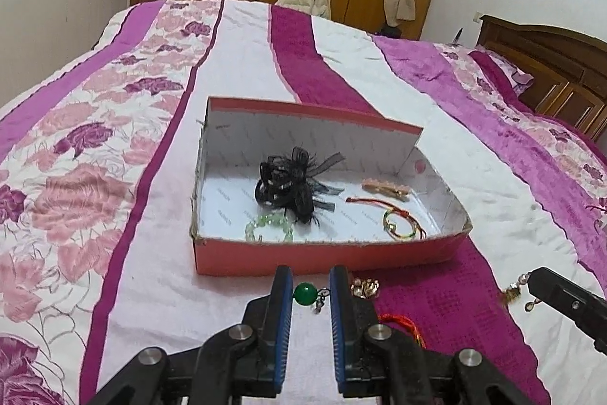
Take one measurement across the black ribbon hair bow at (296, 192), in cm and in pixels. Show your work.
True size ~ 7.4 cm
Edge pixels: (293, 217), (304, 148)
Size in the image = sqrt((304 - 293)**2 + (217 - 148)**2) = 70 px
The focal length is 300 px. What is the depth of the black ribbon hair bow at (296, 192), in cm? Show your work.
Depth = focal length * true size / size in the image = 300 * 7.4 / 70 = 31.7 cm
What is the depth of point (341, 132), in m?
0.348
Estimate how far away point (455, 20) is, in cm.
191.6
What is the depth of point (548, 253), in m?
0.344
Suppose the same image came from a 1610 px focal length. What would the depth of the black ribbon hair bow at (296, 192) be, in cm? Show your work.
Depth = focal length * true size / size in the image = 1610 * 7.4 / 70 = 170.2 cm
